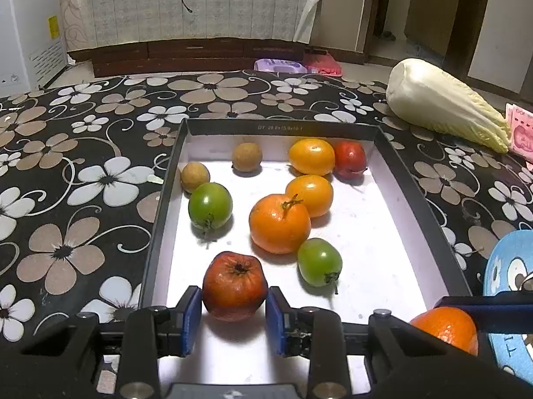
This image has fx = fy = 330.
When the black-rimmed tray at 416,189 and the napa cabbage at 445,106 are compared by camera distance, the farther is the napa cabbage.
Seen from the camera, the dark red fruit at 234,291 lies at a depth of 148 millimetres.
The camera sees the mandarin at 447,331 at a depth of 104 millimetres.
The dark red fruit at 234,291 measures 31 millimetres across.
